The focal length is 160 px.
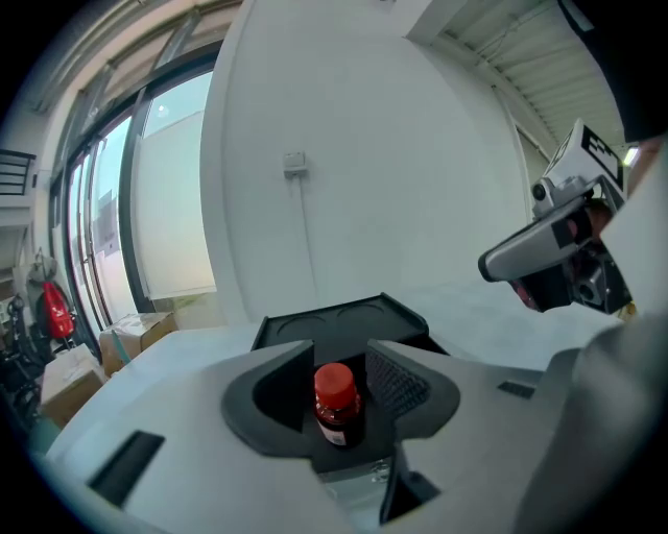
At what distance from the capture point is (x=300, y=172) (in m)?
0.53

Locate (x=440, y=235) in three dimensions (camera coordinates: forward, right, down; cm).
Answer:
(67.6, 50.8, -14.8)

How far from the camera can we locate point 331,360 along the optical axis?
17.8cm

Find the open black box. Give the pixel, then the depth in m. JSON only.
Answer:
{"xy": [344, 325], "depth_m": 0.250}

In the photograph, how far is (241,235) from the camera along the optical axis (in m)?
0.54

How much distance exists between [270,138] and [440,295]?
0.83 metres

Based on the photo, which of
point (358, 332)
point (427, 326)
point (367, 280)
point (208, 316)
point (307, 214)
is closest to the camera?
point (427, 326)

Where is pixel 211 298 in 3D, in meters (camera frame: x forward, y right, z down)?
(0.992, -0.937, 0.250)

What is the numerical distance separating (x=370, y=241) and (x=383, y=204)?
0.16 meters

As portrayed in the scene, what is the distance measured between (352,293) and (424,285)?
36.2cm

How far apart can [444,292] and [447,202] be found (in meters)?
0.49

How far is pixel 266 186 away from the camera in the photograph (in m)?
0.52

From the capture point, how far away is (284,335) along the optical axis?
239 millimetres

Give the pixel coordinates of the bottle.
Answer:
(338,405)

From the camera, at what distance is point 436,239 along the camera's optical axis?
0.68 metres

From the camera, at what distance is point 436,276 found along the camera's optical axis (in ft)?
2.31

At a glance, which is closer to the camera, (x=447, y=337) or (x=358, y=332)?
(x=358, y=332)

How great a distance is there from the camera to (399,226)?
2.076 ft

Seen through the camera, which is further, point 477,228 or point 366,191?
point 477,228
